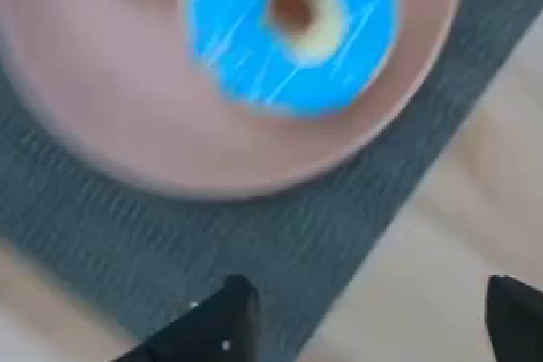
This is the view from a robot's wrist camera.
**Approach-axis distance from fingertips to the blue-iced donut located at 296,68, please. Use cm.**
That'd be 11 centimetres.

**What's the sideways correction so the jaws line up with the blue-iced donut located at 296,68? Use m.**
That's 0.02 metres left.

